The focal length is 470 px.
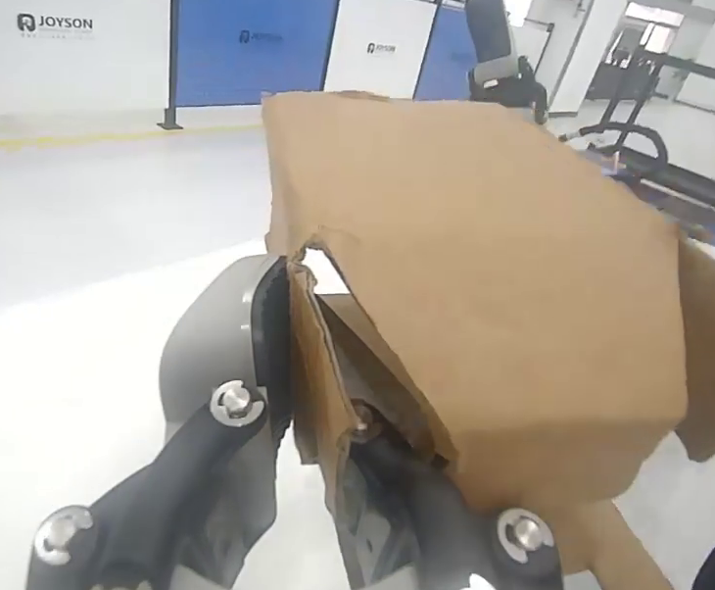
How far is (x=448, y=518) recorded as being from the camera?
77mm

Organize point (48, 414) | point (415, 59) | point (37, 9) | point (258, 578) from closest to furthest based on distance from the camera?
point (258, 578) → point (48, 414) → point (37, 9) → point (415, 59)

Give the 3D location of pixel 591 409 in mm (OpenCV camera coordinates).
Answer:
(44, 22, 93)

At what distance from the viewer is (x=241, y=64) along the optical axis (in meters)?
3.365

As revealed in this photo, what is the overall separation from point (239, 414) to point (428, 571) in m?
0.044

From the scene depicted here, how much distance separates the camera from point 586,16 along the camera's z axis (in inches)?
198.39

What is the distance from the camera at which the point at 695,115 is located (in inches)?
208.64

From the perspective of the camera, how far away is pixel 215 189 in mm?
2603

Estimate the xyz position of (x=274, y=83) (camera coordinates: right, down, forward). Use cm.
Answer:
(-64.7, -166.1, 363.9)

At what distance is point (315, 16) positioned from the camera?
3.569 meters

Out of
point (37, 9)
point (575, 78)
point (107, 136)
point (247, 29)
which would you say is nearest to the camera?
point (37, 9)

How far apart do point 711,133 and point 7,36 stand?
6.375 metres

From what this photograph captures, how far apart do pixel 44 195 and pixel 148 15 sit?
1439 mm

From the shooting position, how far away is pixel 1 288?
1520 mm

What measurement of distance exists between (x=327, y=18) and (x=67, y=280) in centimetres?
303.3

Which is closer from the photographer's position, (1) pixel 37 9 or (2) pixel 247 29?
(1) pixel 37 9

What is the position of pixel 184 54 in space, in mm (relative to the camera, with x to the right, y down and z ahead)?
(-1163, -1632, 3047)

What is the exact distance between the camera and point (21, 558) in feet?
1.029

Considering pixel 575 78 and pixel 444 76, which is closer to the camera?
pixel 444 76

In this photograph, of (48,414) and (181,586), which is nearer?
(181,586)

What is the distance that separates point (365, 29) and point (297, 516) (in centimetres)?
432.9

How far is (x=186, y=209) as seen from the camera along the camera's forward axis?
2.337 meters

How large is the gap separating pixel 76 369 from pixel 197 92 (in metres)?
3.286
